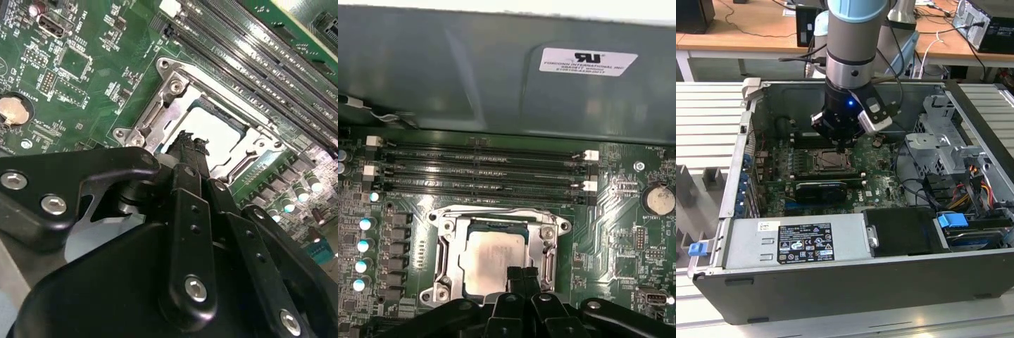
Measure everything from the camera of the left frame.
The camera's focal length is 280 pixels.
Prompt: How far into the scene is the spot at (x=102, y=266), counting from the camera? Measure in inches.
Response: about 2.6 in

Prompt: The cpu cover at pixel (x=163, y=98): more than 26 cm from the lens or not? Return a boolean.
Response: false

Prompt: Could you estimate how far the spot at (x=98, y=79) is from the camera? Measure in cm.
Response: about 17.2 cm

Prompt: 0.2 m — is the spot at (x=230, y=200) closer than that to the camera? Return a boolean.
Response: true

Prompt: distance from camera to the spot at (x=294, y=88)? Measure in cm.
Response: about 16.8 cm

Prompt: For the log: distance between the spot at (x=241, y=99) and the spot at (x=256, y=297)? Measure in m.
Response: about 0.131 m

